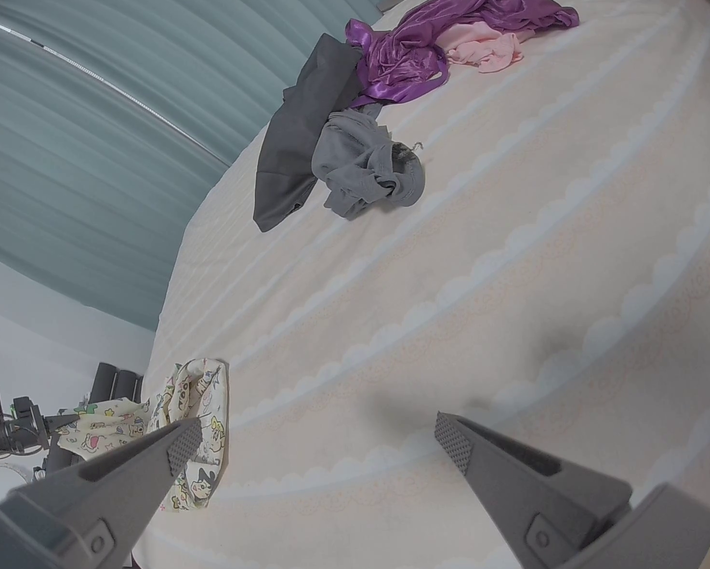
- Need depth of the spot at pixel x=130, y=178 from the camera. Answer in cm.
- I'd estimate 105.6 centimetres.
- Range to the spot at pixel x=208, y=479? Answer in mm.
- I'd say 199 millimetres.
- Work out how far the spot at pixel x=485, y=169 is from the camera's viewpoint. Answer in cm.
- The spot at pixel x=485, y=169 sits about 19.0 centimetres away.
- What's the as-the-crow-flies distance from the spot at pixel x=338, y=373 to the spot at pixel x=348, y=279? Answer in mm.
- Looks like 86 millimetres.
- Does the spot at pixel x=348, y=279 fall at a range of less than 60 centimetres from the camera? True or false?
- true
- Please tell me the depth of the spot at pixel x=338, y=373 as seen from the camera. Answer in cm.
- Depth: 19.0 centimetres.
